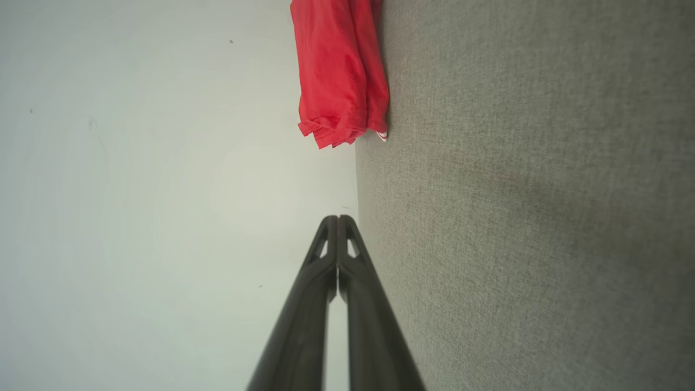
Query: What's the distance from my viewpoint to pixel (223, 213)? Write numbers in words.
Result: Fifty-eight centimetres
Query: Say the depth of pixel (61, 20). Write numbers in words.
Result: Forty-two centimetres
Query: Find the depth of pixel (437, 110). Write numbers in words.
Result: Twenty centimetres
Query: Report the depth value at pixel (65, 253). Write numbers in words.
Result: Fifty-four centimetres
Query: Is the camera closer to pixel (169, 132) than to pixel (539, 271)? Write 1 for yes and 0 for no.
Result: 0
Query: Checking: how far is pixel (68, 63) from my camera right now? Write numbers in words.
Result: Forty-four centimetres
